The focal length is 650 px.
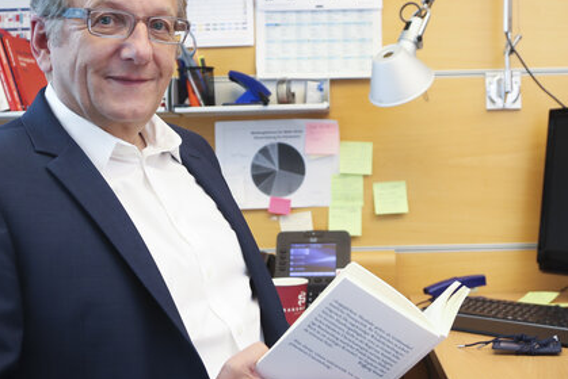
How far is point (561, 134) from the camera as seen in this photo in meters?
1.67

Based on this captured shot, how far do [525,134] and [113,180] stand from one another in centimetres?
124

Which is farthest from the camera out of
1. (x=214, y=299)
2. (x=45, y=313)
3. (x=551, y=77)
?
(x=551, y=77)

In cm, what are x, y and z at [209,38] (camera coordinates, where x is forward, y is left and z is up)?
(191, 22, 45)

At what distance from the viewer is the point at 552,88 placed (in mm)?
1816

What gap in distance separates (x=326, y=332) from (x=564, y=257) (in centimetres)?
109

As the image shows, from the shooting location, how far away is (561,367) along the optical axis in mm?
1042

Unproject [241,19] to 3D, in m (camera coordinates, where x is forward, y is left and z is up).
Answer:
(1.90, 0.12, 0.50)

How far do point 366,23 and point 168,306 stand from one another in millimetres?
1207

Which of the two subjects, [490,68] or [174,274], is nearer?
[174,274]

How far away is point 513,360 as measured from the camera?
111cm

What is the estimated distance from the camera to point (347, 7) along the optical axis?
1855 mm

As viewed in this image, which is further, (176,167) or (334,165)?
(334,165)

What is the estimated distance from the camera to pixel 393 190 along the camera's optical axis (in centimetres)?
186

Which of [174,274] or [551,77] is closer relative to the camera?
[174,274]

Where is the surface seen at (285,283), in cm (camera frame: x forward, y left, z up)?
(151, -1, -22)

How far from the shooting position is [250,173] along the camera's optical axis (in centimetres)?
191

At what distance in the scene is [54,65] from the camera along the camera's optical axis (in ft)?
3.59

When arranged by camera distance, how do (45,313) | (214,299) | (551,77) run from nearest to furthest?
(45,313)
(214,299)
(551,77)

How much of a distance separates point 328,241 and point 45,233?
990mm

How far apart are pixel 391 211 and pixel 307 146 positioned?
0.31m

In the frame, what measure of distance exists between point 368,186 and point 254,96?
1.39ft

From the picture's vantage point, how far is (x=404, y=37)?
1541mm
